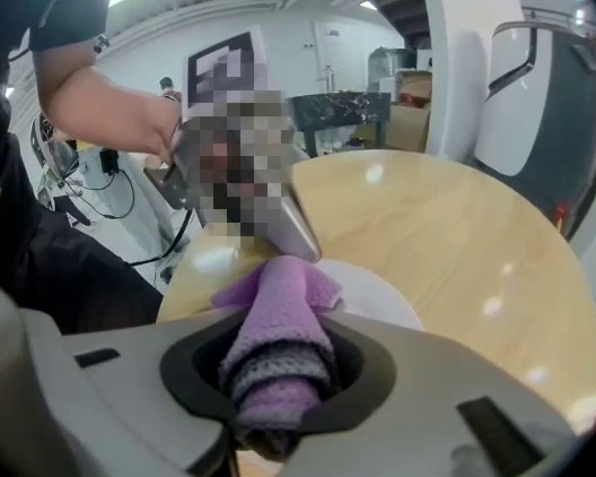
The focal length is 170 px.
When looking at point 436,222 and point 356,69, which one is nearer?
point 436,222

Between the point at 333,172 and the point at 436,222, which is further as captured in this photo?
the point at 333,172

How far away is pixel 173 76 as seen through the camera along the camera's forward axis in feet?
4.998

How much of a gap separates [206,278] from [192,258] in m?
0.042

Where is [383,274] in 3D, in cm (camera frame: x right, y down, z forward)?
(7.7, 3.3, 14.9)

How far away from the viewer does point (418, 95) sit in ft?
2.961

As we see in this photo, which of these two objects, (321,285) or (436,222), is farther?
(436,222)

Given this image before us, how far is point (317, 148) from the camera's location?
4.104 ft

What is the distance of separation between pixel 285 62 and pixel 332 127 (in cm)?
282.9

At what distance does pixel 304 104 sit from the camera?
1.748 feet

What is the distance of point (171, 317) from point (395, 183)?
1.131 ft

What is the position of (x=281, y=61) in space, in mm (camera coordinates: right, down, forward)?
(-186, -2918, 1978)

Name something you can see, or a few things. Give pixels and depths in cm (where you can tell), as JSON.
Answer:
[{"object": "plate", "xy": [375, 293], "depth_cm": 13.7}, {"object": "cloth", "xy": [281, 329]}]

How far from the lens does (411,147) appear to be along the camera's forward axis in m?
0.812

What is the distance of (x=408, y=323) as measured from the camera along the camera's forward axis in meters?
0.115

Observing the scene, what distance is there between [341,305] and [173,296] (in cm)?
16.5

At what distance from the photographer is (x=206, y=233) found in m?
0.219

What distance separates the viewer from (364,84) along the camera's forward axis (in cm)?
264.4
